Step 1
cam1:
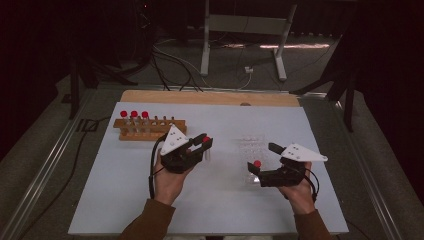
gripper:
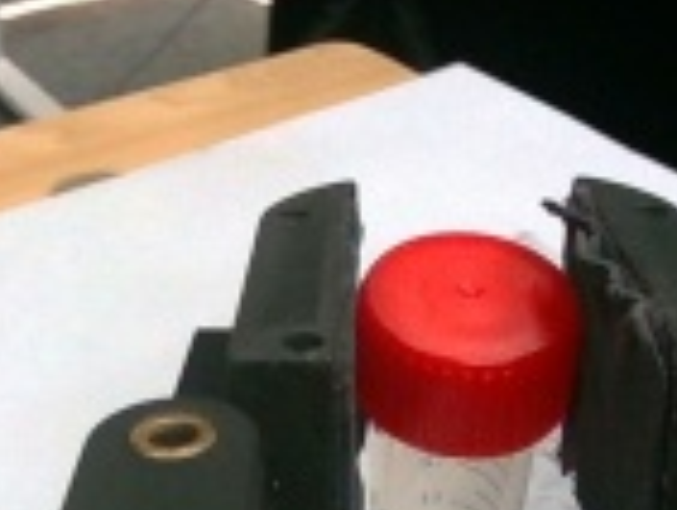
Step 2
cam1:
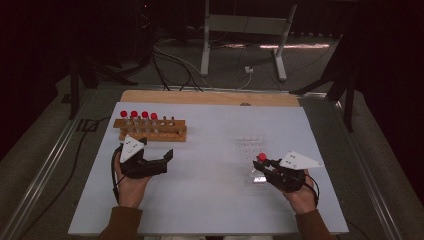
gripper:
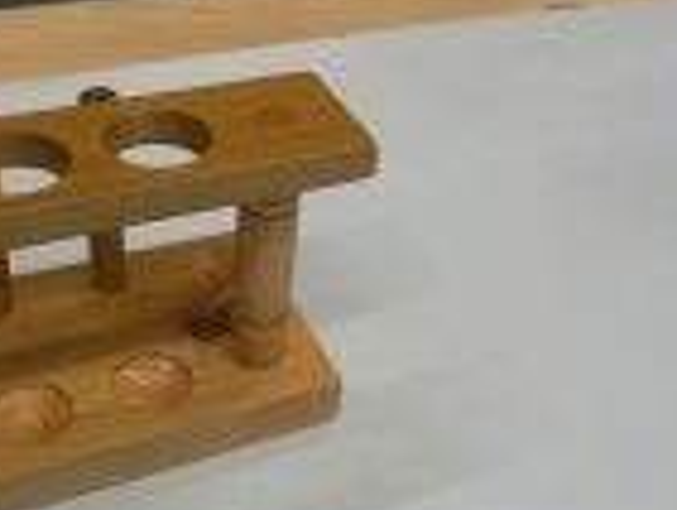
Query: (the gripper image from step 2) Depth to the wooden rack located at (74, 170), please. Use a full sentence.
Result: Measured from the camera, the wooden rack located at (74, 170) is 0.211 m away.
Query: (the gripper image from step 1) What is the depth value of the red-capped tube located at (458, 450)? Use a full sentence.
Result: The red-capped tube located at (458, 450) appears at a camera distance of 0.085 m.
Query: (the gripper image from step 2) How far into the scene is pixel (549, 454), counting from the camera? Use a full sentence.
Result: Measured from the camera, pixel (549, 454) is 0.276 m away.
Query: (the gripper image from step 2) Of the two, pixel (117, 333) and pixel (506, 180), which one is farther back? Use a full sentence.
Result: When pixel (117, 333) and pixel (506, 180) are compared by camera distance, the farther is pixel (506, 180).
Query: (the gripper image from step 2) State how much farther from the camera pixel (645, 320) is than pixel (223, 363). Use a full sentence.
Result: Pixel (645, 320) is more remote from the camera than pixel (223, 363) by 0.052 m.
